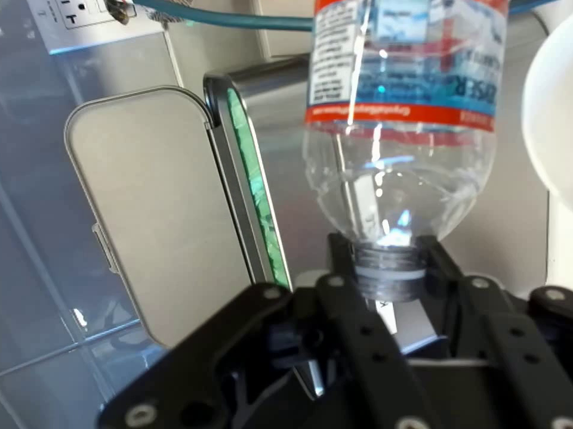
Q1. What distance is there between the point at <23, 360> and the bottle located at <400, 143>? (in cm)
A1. It's about 55.7 centimetres.

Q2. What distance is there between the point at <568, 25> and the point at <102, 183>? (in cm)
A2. It's about 30.6 centimetres.

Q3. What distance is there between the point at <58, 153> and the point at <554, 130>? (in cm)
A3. It's about 44.6 centimetres.

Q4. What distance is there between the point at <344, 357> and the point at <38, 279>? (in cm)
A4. It's about 50.2 centimetres.

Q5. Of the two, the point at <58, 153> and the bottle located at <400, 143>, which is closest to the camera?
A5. That would be the bottle located at <400, 143>.

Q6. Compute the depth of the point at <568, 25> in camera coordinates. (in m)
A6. I'd say 0.153 metres.

